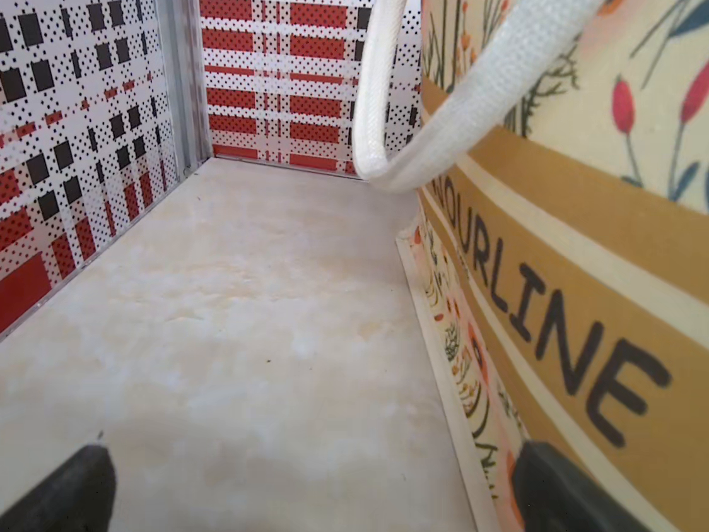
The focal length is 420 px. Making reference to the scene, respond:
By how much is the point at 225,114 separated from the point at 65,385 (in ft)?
1.294

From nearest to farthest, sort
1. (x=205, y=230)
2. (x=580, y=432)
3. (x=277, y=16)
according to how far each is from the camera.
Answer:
1. (x=580, y=432)
2. (x=205, y=230)
3. (x=277, y=16)

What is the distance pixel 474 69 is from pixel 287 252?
29.1cm

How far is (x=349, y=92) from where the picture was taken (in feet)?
1.711

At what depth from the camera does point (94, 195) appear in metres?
0.413

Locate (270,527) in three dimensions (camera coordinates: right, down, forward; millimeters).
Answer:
(-42, 118, 215)

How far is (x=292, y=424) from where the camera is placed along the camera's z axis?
0.257m

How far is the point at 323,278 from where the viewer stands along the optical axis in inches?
14.40

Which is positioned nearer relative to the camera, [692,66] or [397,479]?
[692,66]

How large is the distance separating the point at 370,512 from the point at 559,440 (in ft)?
0.366

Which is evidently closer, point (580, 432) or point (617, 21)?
point (617, 21)

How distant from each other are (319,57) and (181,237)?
0.271 metres

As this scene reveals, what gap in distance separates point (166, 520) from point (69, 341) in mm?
146

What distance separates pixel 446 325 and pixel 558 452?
206 mm

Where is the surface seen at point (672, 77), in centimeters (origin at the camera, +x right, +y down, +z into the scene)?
(6.9, -3.9, 9.8)

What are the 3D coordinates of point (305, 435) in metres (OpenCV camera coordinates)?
(-0.030, 0.090, 0.253)

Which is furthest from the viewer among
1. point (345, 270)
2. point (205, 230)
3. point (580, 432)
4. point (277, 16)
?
point (277, 16)

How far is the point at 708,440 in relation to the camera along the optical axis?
0.353 feet

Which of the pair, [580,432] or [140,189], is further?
[140,189]

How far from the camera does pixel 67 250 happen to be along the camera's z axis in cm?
39.1

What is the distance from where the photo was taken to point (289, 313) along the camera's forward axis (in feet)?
1.078

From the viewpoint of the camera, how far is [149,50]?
0.455 m

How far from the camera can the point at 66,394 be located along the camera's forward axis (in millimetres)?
253
